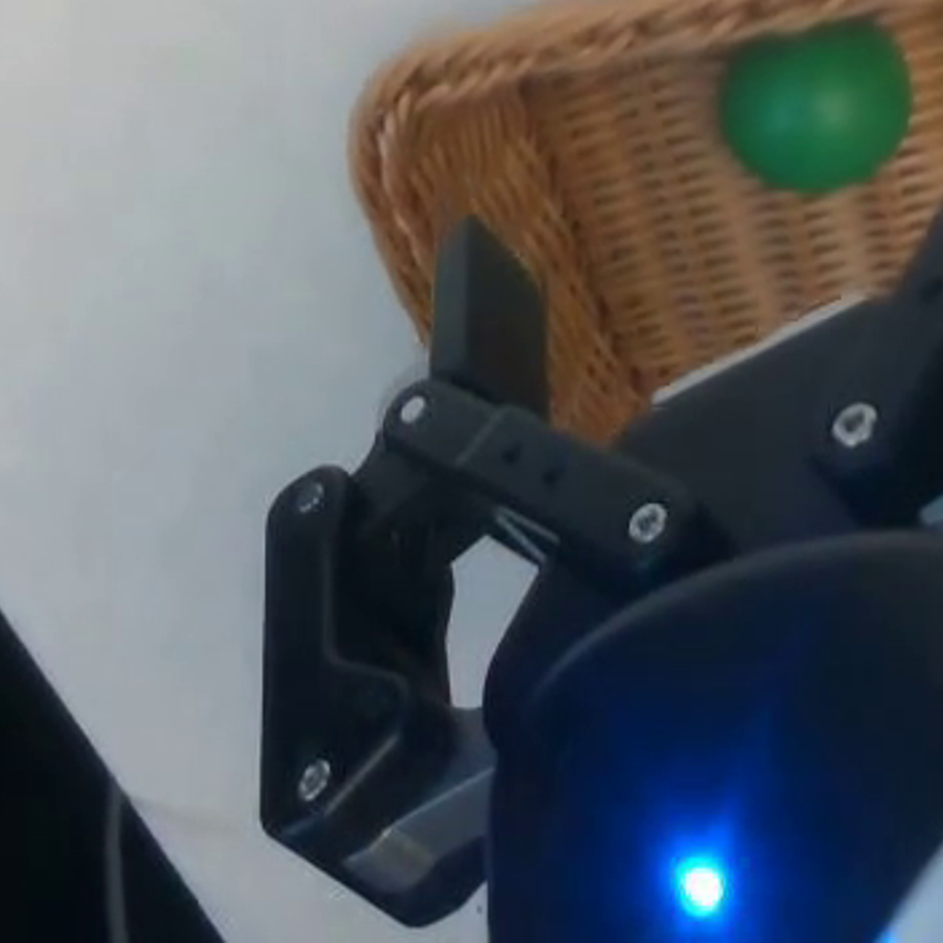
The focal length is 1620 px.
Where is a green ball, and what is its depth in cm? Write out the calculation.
Location: (818, 100)
Opposite edges: (725, 132), (910, 88)
Span in the image = sqrt((910 - 725)^2 + (132 - 88)^2) = 190 px
Real span ≈ 4.4 cm
Depth = focal length * real span / span in the image = 1620 * 4.4 / 190 = 37.5 cm
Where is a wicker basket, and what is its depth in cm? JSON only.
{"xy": [555, 124], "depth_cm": 42.2}
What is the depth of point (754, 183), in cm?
42.3
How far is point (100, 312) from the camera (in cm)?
50.5
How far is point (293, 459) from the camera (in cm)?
53.0
